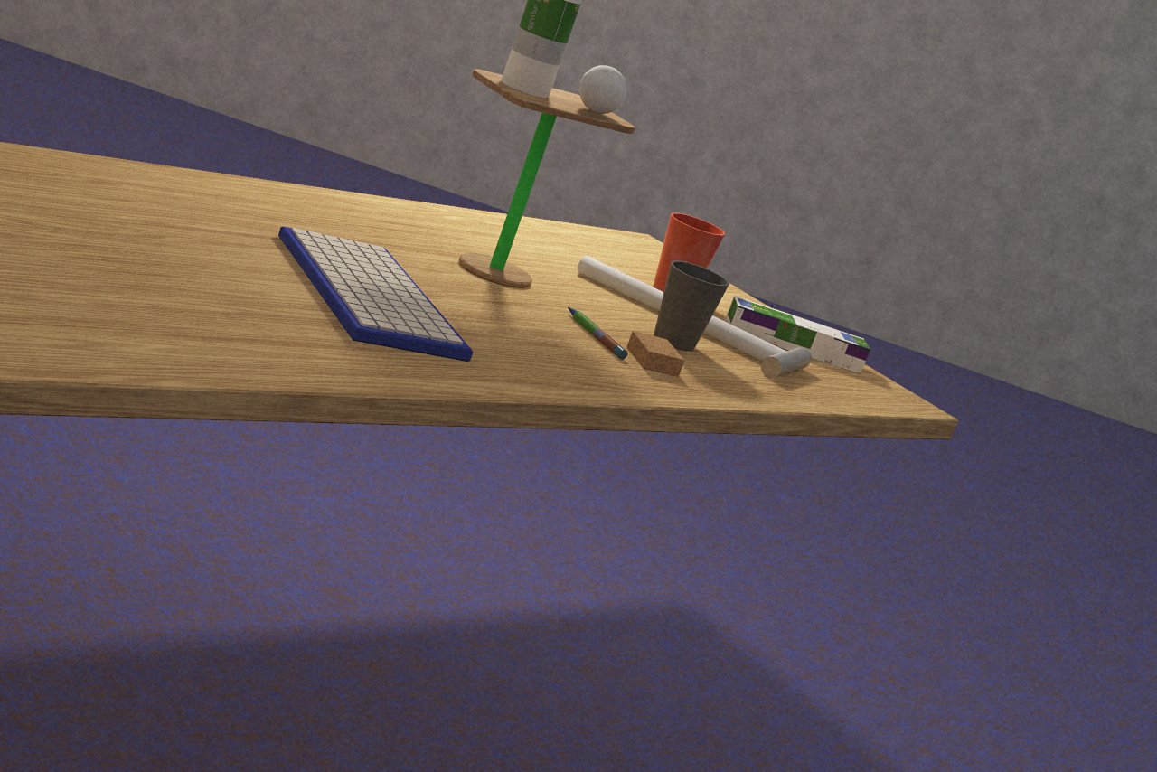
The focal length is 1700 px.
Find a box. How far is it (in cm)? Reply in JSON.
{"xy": [655, 353], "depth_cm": 193.1}
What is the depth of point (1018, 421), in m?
5.01
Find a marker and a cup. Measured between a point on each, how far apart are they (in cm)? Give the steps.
Marker: pixel (598, 334), depth ≈ 197.3 cm
Cup: pixel (687, 245), depth ≈ 224.8 cm
Offset across the image ≈ 17.4 cm
Depth offset = 224.8 − 197.3 = 27.5 cm
Straight-line distance = √(offset across the image² + depth offset²) = √(17.4² + 27.5²) = 32.5 cm
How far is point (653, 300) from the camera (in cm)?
218.8
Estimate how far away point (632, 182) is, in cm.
525.6
